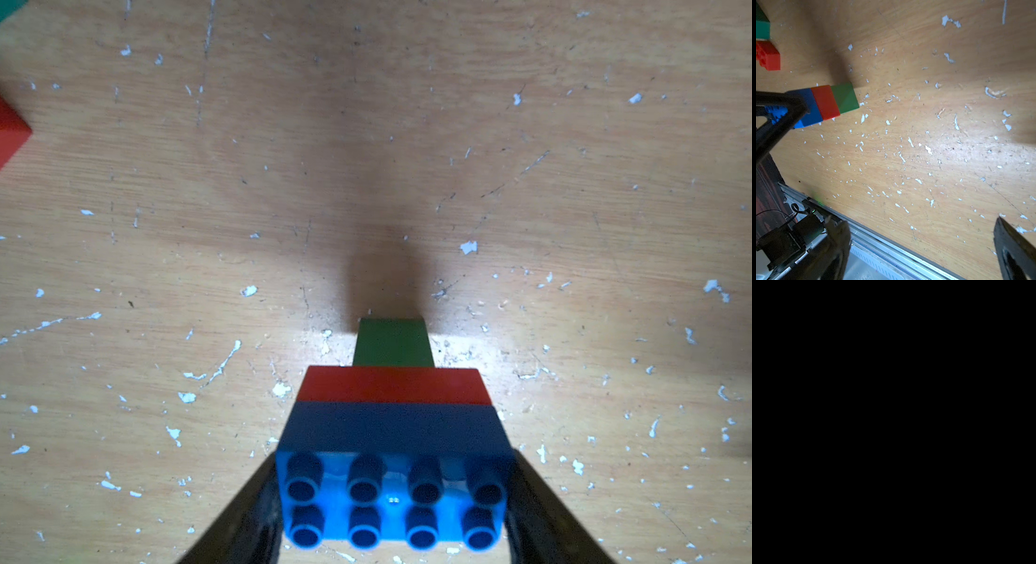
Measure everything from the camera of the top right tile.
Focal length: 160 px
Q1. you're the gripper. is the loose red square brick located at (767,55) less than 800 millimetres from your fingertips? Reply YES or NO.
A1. YES.

